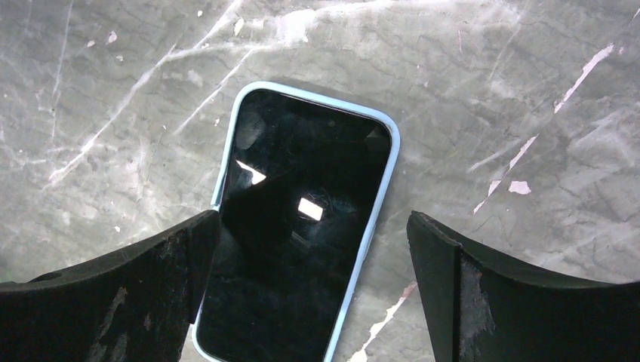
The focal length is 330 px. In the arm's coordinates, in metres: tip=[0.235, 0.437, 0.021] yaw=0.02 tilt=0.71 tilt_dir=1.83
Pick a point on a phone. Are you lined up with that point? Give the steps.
Phone: at (312, 148)
Where the gripper would land if lowered vertically: (314, 219)
Gap right in the picture ≈ 0.000 m
Gap up in the picture ≈ 0.032 m
Picture right, in the arm's axes = (cos(yaw), sin(yaw)) = (cos(0.02), sin(0.02)) = (1.000, 0.020)
Picture up, in the arm's axes = (-sin(yaw), cos(yaw)) = (-0.020, 1.000)
Move = gap right · picture right + gap up · picture up = 0.000 · (1.000, 0.020) + 0.032 · (-0.020, 1.000) = (-0.001, 0.032) m
Target = tip + move = (0.235, 0.437) + (-0.001, 0.032) = (0.234, 0.469) m
Length of the move = √((-0.001)² + 0.032²) = 0.032 m
Lined up (within 0.02 m)? 0.032 ≥ 0.02, so no
